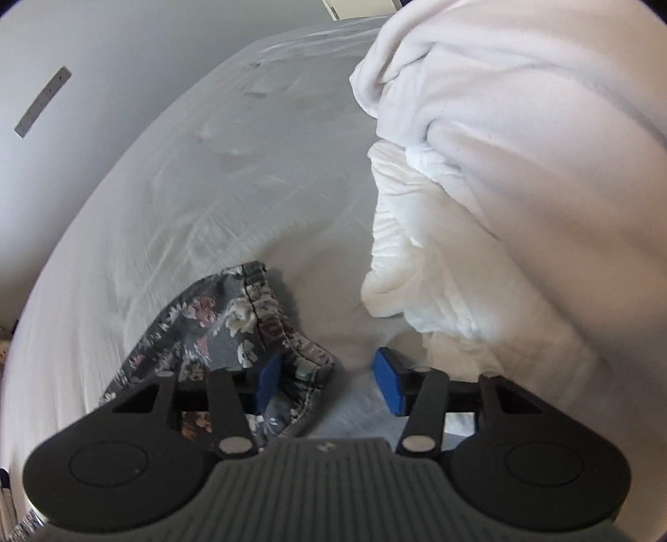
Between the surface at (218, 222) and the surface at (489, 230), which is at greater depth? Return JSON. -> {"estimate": "surface at (218, 222)"}
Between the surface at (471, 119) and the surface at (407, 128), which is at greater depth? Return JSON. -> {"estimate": "surface at (407, 128)"}
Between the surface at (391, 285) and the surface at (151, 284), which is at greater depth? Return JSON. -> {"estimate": "surface at (151, 284)"}
